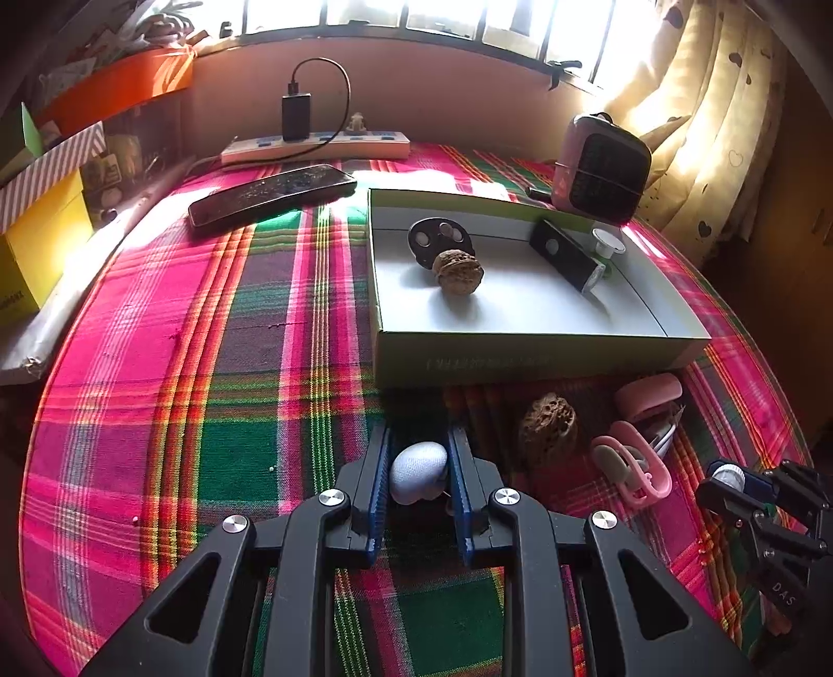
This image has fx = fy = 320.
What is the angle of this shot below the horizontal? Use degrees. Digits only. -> 47
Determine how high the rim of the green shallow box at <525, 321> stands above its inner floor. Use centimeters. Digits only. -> 3.6
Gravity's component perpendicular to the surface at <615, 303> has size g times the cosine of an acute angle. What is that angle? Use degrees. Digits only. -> 1
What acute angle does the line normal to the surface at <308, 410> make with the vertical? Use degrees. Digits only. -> 0
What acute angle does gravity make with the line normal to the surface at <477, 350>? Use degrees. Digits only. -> 88
